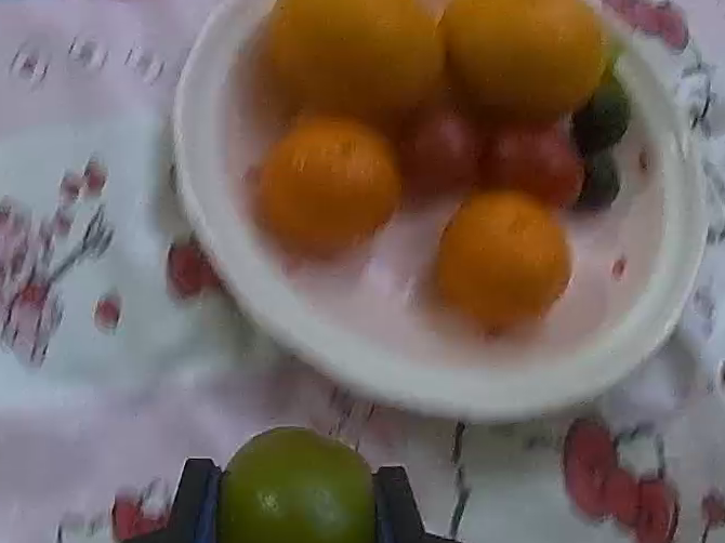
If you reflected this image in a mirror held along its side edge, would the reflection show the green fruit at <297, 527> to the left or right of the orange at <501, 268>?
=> right
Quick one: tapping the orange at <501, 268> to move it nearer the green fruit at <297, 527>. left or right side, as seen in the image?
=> right
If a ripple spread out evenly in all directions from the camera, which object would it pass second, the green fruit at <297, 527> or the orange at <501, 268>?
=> the orange
